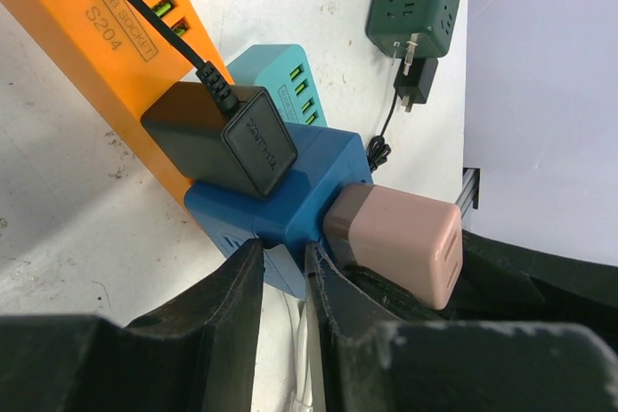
Would a hand coming straight in from the right edge of the frame pass the blue cube plug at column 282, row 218's horizontal position before reaching the short orange plastic power strip at column 115, row 57's?
Yes

Which side of the blue cube plug needs a block so the short orange plastic power strip at column 115, row 57 can't slide sideways into it, right or left, from the camera's view?
Left

If the black adapter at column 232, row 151 and the teal power strip at column 272, row 66 swapped places, would the black adapter look bigger to the camera afterward?
No

If a depth cutoff kept only the closer of the short orange plastic power strip at column 115, row 57 and the teal power strip at column 272, row 66, would the short orange plastic power strip at column 115, row 57 be kept?
Yes

